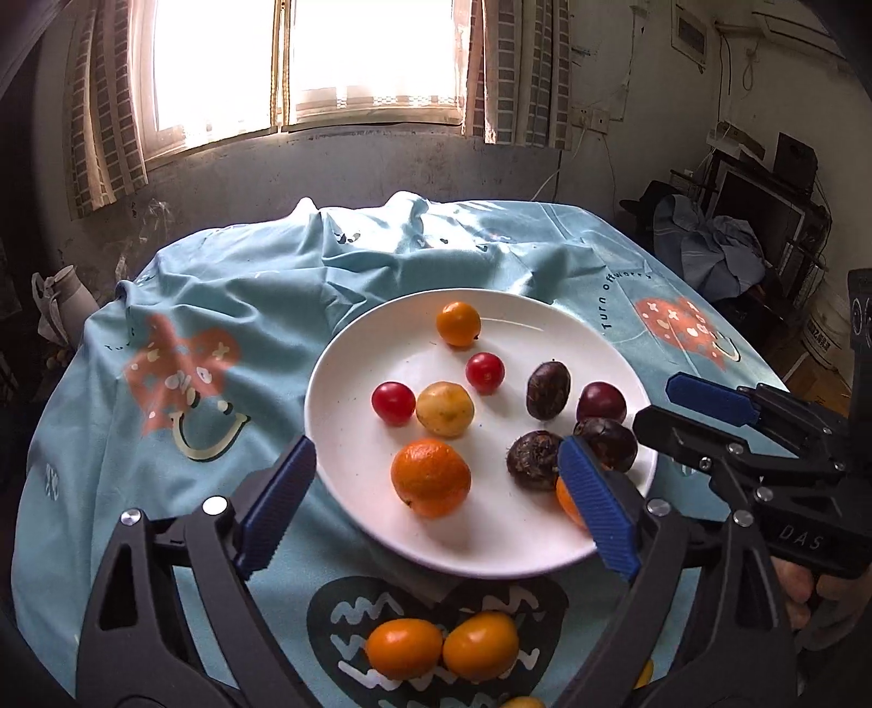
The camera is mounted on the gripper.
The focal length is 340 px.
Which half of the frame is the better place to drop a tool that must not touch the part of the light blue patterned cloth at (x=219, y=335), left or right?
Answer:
right
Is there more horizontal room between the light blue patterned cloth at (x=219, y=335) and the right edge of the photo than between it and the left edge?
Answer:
yes
